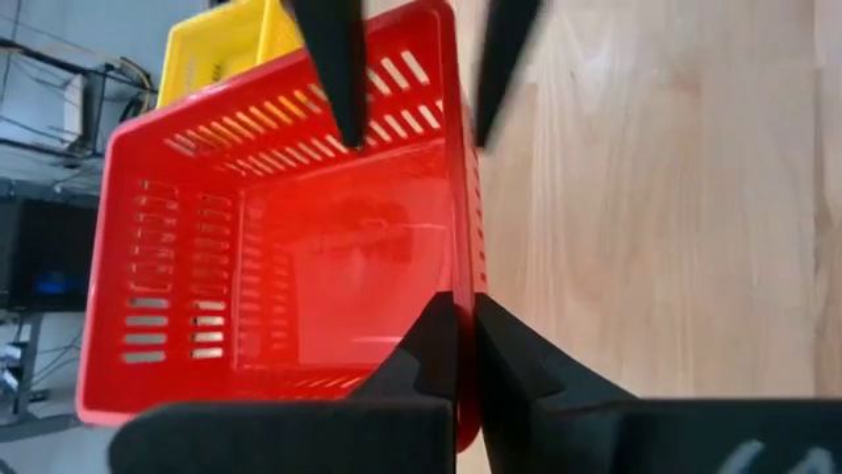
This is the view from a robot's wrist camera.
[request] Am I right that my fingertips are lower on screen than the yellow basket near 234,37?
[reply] Yes.
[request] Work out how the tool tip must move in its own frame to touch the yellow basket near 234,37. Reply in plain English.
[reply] Go 0.195m left, 0.101m up and 0.354m forward.
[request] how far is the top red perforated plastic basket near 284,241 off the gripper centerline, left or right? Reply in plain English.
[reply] For the top red perforated plastic basket near 284,241: 0.078m left.
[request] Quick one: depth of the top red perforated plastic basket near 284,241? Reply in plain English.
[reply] Looks like 0.205m.
